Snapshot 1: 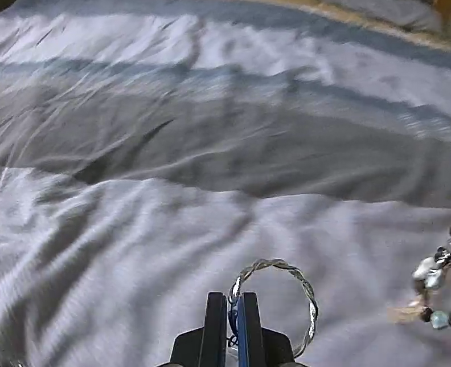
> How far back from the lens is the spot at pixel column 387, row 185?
30.6cm
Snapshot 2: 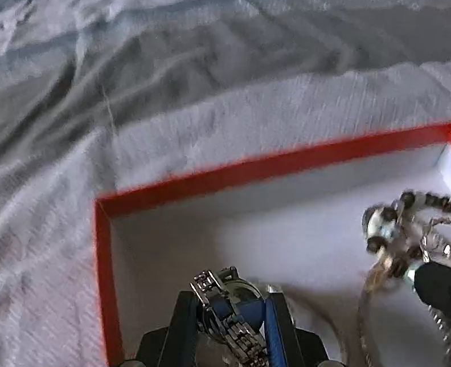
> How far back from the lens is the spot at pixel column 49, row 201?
19.7cm
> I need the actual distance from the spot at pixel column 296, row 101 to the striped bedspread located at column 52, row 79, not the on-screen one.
23.0cm
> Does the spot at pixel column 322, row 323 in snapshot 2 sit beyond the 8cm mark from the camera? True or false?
True
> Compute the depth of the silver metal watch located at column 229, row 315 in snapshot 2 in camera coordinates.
11.1cm
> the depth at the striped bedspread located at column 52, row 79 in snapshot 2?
30.3cm
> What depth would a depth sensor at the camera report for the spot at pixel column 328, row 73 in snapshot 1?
52.5cm
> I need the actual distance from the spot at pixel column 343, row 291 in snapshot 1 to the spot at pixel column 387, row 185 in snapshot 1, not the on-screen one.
14.1cm
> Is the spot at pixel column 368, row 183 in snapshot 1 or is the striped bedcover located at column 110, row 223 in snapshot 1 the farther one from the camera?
The spot at pixel column 368, row 183 in snapshot 1
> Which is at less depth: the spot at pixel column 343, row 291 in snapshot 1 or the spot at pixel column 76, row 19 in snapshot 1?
The spot at pixel column 343, row 291 in snapshot 1
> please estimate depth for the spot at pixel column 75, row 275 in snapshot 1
19.8cm
